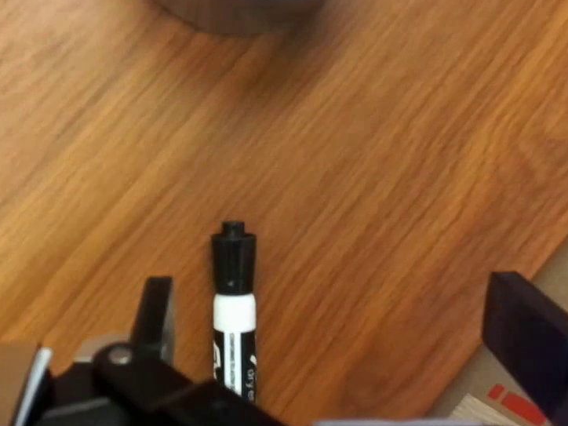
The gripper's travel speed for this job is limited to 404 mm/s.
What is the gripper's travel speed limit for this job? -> The travel speed limit is 404 mm/s.
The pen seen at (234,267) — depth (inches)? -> 8.8 inches
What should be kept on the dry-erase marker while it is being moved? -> Its cap
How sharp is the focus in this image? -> The image is somewhat soft, with the gripper parts near the edges looking blurry.
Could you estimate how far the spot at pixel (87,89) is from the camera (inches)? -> 8.5 inches
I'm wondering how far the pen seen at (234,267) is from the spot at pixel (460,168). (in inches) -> 4.3 inches
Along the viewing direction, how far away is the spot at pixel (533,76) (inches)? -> 10.4 inches
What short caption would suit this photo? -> Marker on a wooden table
